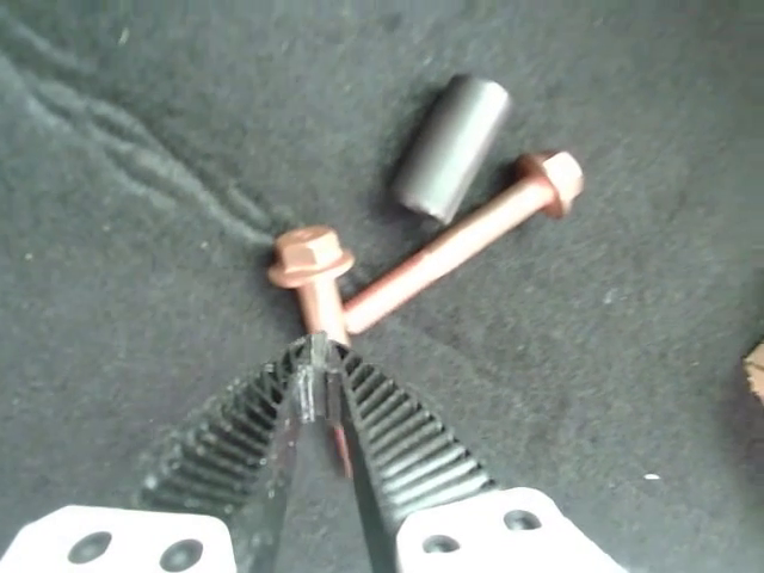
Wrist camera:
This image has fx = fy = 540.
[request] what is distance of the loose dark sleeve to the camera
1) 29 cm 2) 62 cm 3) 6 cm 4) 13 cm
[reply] 4
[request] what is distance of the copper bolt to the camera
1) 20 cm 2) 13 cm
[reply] 2
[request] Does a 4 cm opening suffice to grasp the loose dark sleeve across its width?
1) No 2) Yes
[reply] 2
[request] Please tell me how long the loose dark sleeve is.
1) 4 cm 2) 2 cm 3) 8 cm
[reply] 1
